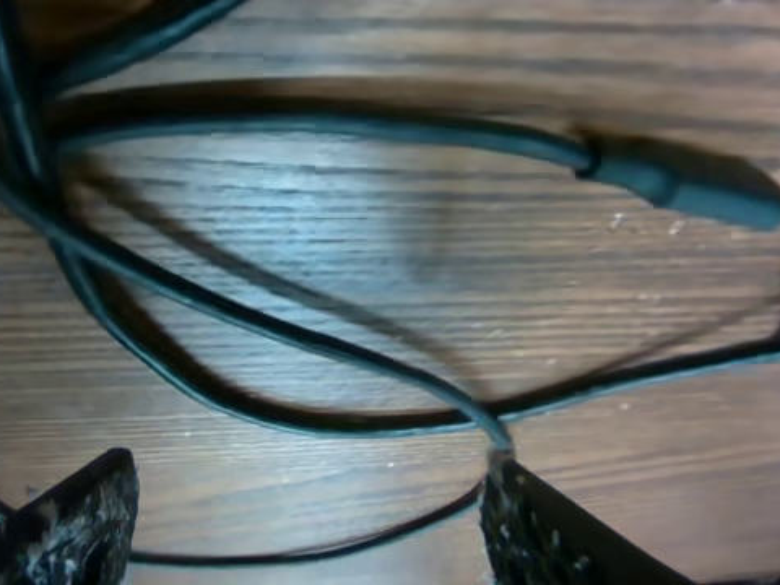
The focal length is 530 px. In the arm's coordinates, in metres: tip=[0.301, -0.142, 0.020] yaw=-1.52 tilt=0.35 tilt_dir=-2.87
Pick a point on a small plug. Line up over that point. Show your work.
Small plug: pixel (702, 184)
Going straight down, the gripper lands at: (302, 350)
Error right in the image ≈ 0.059 m
Error up in the image ≈ 0.049 m
Image right, in the arm's axes = (cos(yaw), sin(yaw)) = (cos(-1.52), sin(-1.52)) = (0.051, -0.999)
Image up, in the arm's axes = (-sin(yaw), cos(yaw)) = (0.999, 0.051)
Move = error right × image right + error up × image up = 0.059 × (0.051, -0.999) + 0.049 × (0.999, 0.051) = (0.052, -0.056) m
New position = tip + move = (0.301, -0.142) + (0.052, -0.056) = (0.353, -0.198) m
Distance to move = √(0.052² + (-0.056)²) = 0.076 m
Lined up before the move (within 0.02 m)? 0.076 ≥ 0.02, so no
